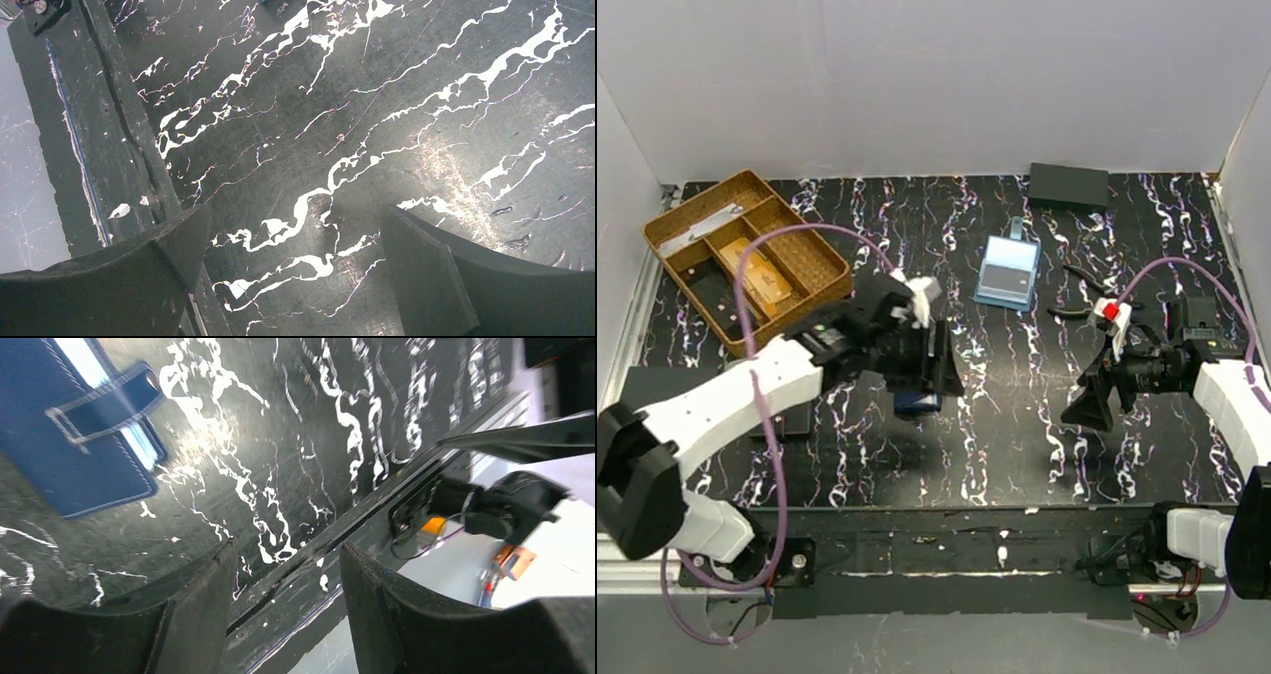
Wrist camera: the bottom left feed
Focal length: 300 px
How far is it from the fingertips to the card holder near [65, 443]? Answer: 139 mm.
